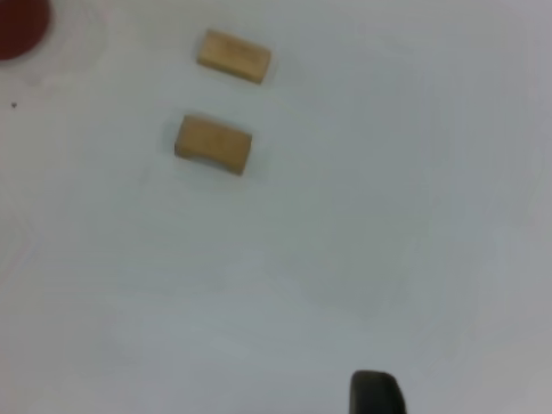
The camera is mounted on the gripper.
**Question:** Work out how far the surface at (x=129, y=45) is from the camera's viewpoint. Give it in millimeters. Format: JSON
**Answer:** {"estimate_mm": 626}

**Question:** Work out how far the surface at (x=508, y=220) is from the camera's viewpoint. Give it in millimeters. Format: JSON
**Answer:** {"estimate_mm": 628}

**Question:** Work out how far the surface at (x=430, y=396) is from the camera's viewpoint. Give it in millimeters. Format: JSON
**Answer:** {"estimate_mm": 575}

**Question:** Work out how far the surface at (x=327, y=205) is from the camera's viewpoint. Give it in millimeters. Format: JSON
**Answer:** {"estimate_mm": 610}

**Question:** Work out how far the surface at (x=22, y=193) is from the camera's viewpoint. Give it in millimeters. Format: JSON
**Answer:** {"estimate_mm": 577}

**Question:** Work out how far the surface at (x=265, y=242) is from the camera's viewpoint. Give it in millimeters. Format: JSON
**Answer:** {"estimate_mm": 593}

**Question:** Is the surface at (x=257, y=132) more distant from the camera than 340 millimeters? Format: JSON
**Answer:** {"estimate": true}

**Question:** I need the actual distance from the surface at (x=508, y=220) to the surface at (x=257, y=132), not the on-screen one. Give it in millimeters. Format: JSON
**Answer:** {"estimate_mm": 237}

